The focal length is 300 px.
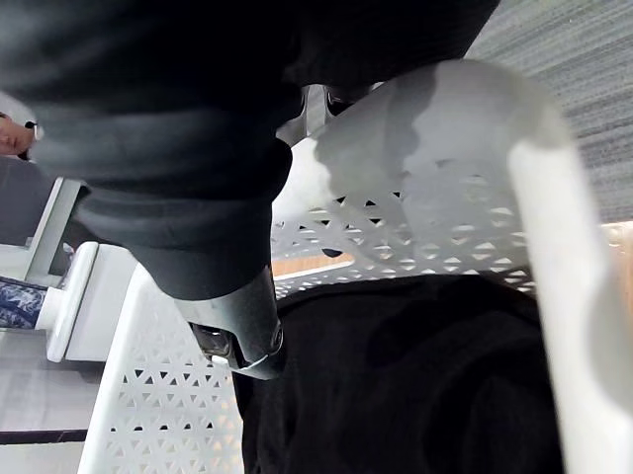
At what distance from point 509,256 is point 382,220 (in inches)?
2.20

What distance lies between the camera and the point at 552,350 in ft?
0.212

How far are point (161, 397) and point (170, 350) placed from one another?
0.031m

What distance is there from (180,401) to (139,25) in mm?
232

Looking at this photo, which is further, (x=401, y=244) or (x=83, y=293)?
(x=83, y=293)

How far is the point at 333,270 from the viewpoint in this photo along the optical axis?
187 mm

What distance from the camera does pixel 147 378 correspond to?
19.7cm

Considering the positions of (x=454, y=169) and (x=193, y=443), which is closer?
(x=454, y=169)

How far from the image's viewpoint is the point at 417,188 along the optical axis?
0.103m

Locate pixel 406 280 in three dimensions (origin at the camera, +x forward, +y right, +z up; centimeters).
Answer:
(17.4, 5.7, -1.9)

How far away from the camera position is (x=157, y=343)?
20.3cm

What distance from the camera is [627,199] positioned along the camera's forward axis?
1.459ft

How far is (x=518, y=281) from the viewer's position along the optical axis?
5.45 inches

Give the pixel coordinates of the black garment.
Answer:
(416, 375)

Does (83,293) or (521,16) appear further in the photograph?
(521,16)

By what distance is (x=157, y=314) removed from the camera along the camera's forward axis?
0.203 m

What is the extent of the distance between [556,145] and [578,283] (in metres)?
0.032

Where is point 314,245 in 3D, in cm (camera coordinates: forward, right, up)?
(15.6, 0.2, 0.1)
